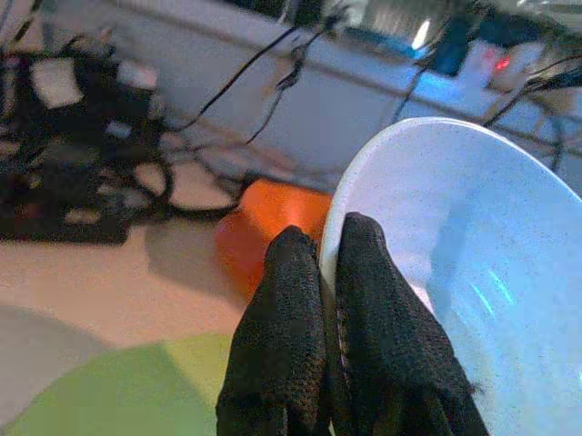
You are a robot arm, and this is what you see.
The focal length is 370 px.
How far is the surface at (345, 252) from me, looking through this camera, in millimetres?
Around 81 mm.
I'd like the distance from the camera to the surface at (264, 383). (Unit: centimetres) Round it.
6 cm, roughly.
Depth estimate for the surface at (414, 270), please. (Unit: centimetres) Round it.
Roughly 16 cm.
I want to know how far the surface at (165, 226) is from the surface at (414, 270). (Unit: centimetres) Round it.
It comes to 30 cm.
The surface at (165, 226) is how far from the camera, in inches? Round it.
I'd say 16 in.
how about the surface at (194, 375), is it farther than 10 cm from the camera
yes
